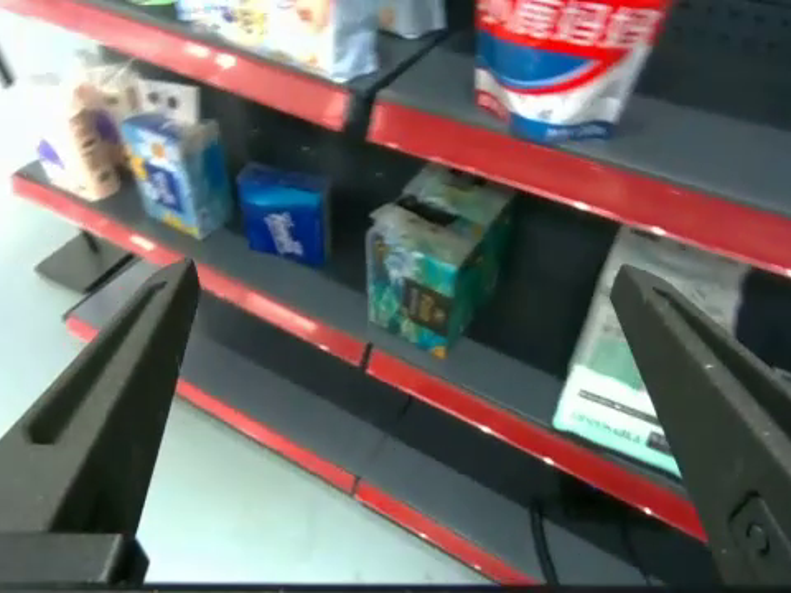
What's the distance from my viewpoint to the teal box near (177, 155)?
812 millimeters
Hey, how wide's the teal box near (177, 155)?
154 millimeters
